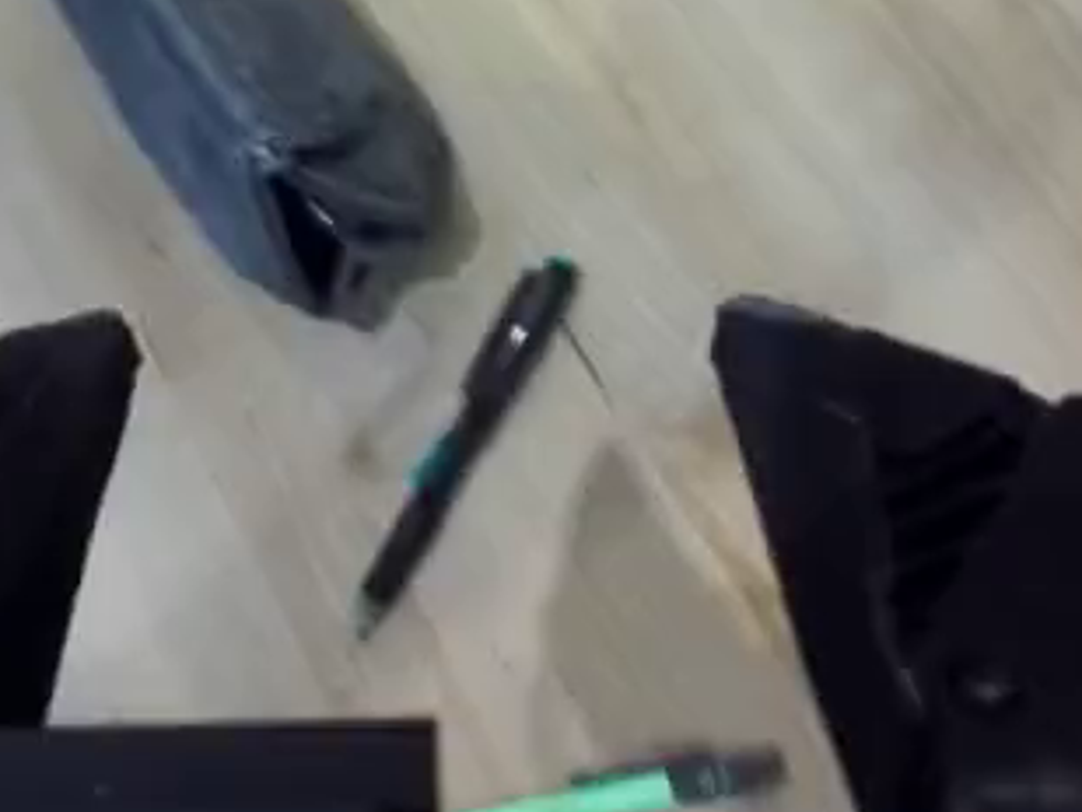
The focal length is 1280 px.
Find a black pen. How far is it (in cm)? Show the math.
Pixel: (467, 435)
Endpoints: (354, 613), (567, 259)
Apparent span = √((567 − 354)² + (613 − 259)²) = 413 px
True span ≈ 13.7 cm
Distance = focal length × true span / apparent span = 1280 × 13.7 / 413 = 42.5 cm
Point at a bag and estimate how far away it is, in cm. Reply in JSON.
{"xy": [215, 75], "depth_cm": 38.8}
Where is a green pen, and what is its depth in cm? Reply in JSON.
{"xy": [614, 792], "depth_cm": 38.4}
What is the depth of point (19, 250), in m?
0.503
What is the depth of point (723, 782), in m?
0.376
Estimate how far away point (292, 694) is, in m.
0.433
